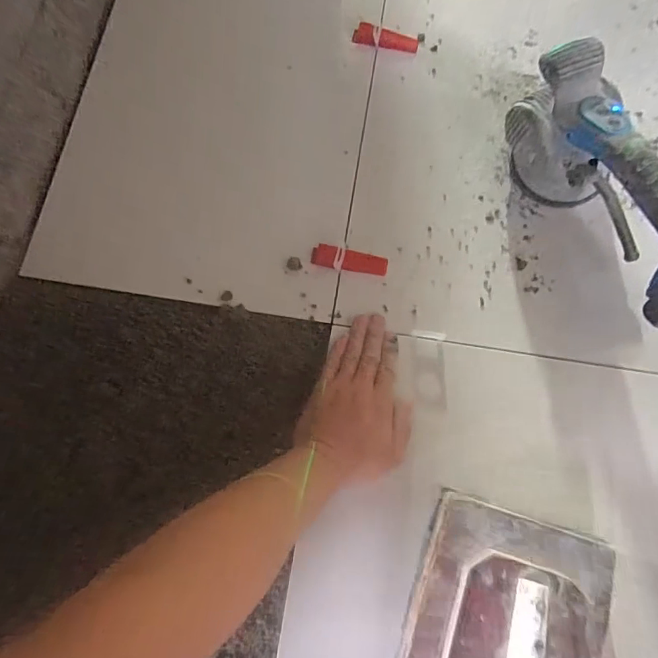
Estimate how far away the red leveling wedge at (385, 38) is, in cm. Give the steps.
Endpoints: (353, 31), (418, 44)
Real size ≈ 8.7 cm
Size in the image = √((418 − 353)² + (44 − 31)²) = 66 px
Focal length ≈ 450 px
Distance from the camera = focal length × real size ÷ size in the image = 450 × 8.7 ÷ 66 = 59.3 cm
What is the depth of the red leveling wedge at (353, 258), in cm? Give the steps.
Endpoints: (311, 253), (387, 269)
Real size ≈ 8.9 cm
Size in the image = √((387 − 311)² + (269 − 253)²) = 78 px
Distance from the camera = focal length × real size ÷ size in the image = 450 × 8.9 ÷ 78 = 51.3 cm
